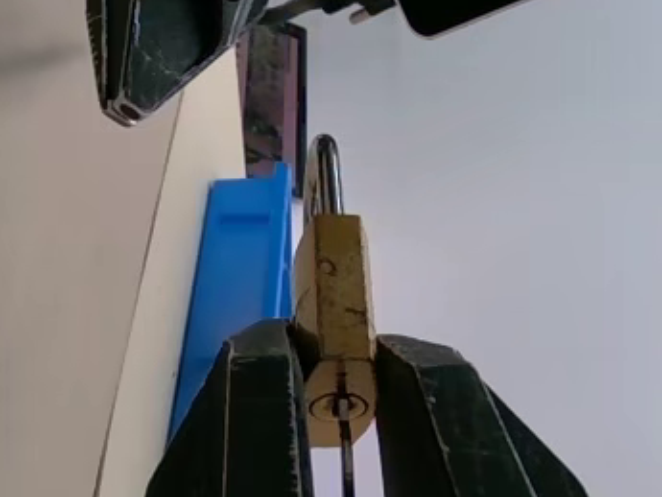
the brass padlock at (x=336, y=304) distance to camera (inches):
4.0
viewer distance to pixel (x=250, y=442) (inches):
2.7
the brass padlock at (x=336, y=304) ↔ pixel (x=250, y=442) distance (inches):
1.4
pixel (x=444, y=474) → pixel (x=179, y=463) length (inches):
0.9
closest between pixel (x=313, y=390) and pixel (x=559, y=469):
pixel (x=559, y=469)
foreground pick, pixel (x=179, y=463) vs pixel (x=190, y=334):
pixel (x=179, y=463)
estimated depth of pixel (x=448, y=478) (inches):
2.6
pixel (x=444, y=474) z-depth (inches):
2.6
